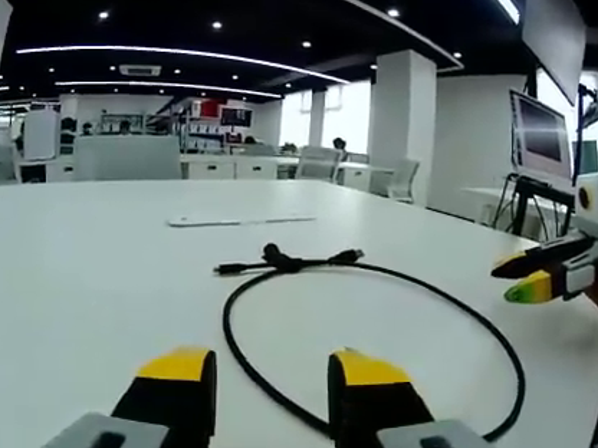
<question>Could you estimate how far point (304, 247) is from the camera? A rough figure will do.</question>
<answer>46 centimetres</answer>
<question>I'd like the distance from the camera to point (495, 134). A rough figure will do.</question>
<answer>420 centimetres</answer>
<question>Tell me the distance from the viewpoint to point (115, 58). A rough figure will do.</question>
<answer>434 centimetres</answer>
<question>Find the distance between point (419, 99) and the camera. A rough figure will do.</question>
<answer>407 centimetres</answer>
<question>Point (370, 178) is how far from the camera? A rough figure will do.</question>
<answer>361 centimetres</answer>
<question>Give me the range from the camera to point (499, 132). A rough figure will do.</question>
<answer>412 centimetres</answer>
